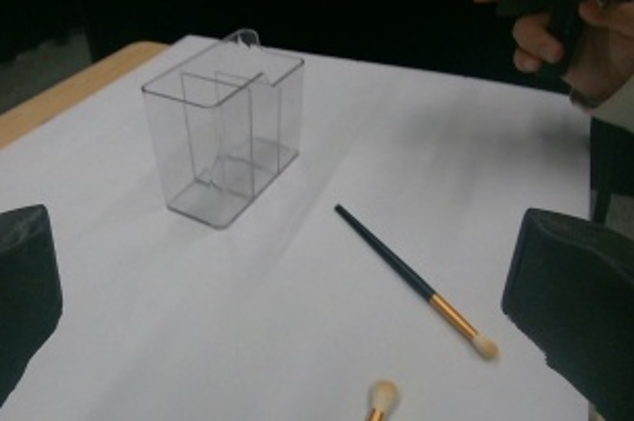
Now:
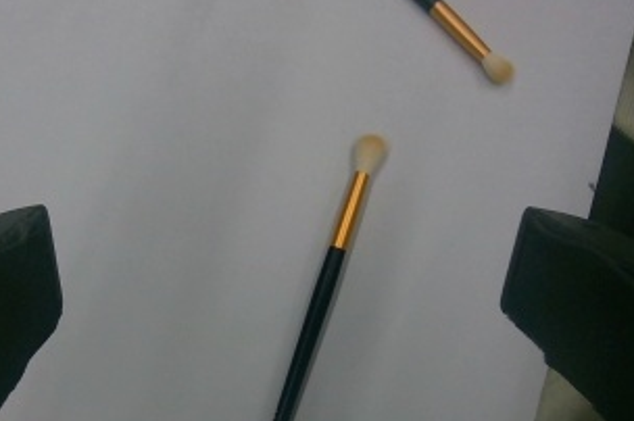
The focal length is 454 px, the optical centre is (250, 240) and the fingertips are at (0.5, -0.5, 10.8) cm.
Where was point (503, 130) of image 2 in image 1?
[497, 395]
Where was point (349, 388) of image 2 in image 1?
out of view
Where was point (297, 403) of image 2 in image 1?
out of view
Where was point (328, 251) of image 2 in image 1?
out of view
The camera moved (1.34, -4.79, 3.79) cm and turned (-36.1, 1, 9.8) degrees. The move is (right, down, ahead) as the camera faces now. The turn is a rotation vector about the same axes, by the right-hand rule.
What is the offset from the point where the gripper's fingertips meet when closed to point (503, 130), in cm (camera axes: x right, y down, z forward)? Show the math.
Match in image 1: (497, 395)
Lens distortion: small
Corrected for the turn = (497, 395) rotated by (36.1, -1, -9.8) degrees = (489, 55)
Disparity in y = 55 − 130 = -75 px
Pixels from centre = 55 − 240 = -185 px
Depth = (focal length × move down − pixels from centre × move ahead) / disparity = (454 × (-4.79) − (-185) × 3.79) / (-75) = (-2174.66 − (-701.15)) / (-75) = -1473.51 / (-75) = 19.6 cm
Right of the camera = (x − centre x) × depth / focal length = (503 − 250) × 19.6 / 454 = 10.9 cm
Down from the camera = (y − centre y) × depth / focal length = (130 − 240) × 19.6 / 454 = -4.7 cm
From the fingertips = (right, down, depth) − fingertips = (10.9, -4.7, 19.6) − (0.5, -0.5, 10.8) = (10.4, -4.2, 8.8) cm
Is that point where the fingertips would close? no
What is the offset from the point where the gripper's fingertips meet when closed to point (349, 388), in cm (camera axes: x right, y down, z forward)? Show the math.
Match in image 1: out of view, so can't triangulate
Depth ≈ 19.1 cm
Right of the camera = (x − centre x) × depth / focal length = (349 − 250) × 19.1 / 454 = 4.2 cm
Down from the camera = (y − centre y) × depth / focal length = (388 − 240) × 19.1 / 454 = 6.2 cm
From the fingertips = (right, down, depth) − fingertips = (4.2, 6.2, 19.1) − (0.5, -0.5, 10.8) = (3.7, 6.7, 8.3) cm
Is that point where the fingertips would close? no
